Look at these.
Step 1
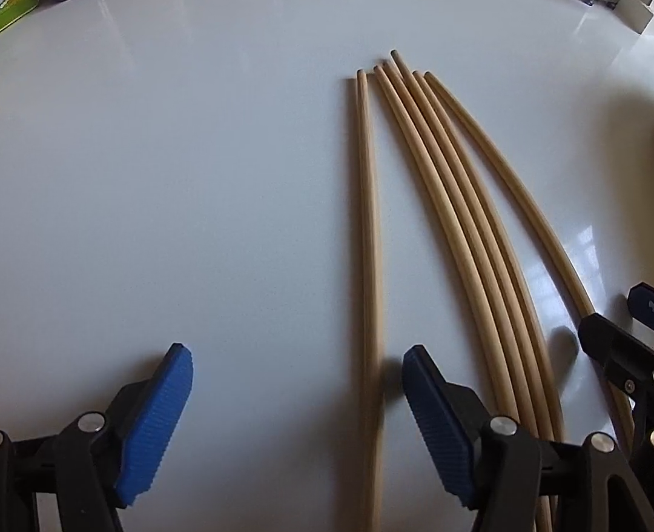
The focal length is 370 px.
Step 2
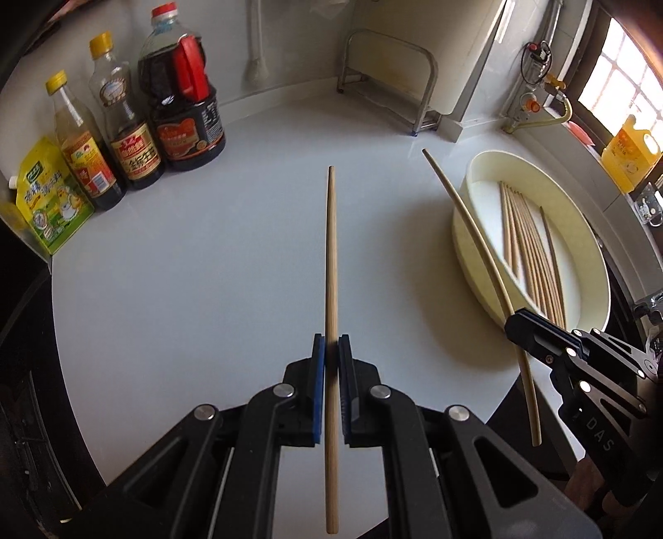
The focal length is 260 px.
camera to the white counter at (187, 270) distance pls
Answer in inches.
9.6 inches
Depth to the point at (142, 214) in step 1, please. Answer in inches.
5.4 inches
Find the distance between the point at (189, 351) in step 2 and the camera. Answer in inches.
8.1 inches
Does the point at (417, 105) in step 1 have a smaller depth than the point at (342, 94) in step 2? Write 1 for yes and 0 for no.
1
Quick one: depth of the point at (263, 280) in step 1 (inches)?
5.2 inches
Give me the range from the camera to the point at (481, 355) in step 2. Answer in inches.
9.0 inches
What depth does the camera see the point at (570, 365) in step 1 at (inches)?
5.1 inches
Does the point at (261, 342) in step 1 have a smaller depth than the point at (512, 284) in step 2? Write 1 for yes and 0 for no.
1
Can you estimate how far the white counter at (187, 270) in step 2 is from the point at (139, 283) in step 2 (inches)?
2.6 inches
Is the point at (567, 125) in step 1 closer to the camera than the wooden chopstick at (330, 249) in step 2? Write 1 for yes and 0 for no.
0
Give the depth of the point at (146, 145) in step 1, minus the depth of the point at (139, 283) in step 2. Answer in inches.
-3.2 inches
